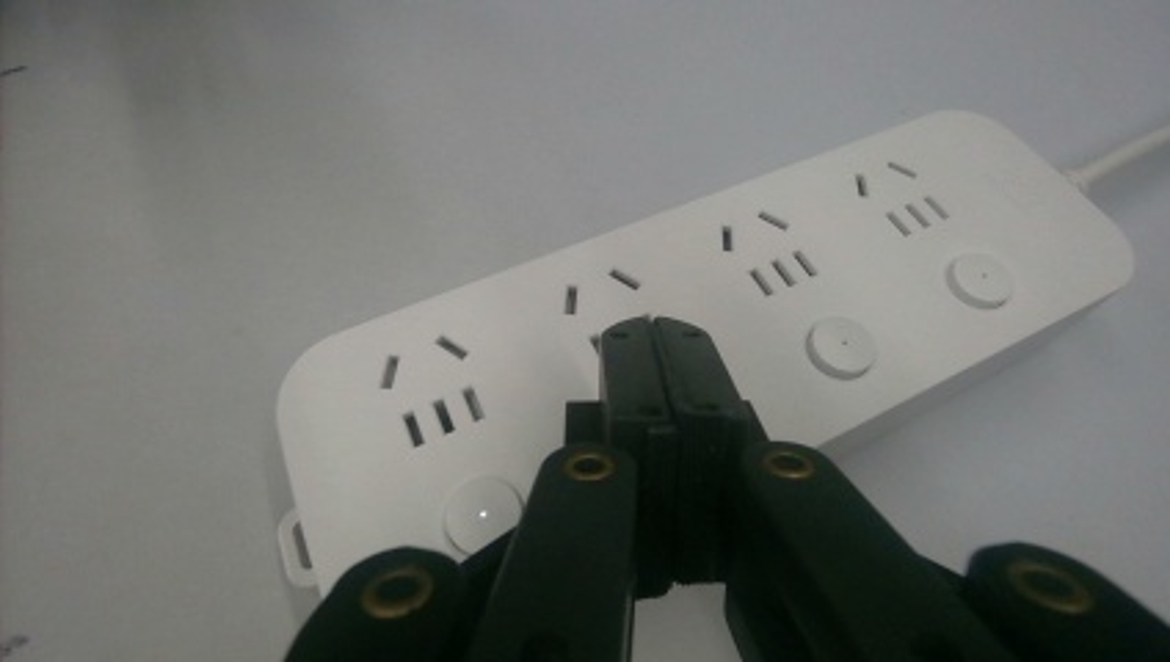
<question>To slip past the power strip without contact, should the gripper travel along the right or left part of the frame?</question>
<answer>Left.</answer>
<question>The power strip would fall on which page of a book spread, right or left, if the image is printed as-is?</question>
<answer>Right.</answer>
<question>Is the round switch button at (843, 351) most distant from the left or right edge of the photo?</question>
<answer>Left.</answer>
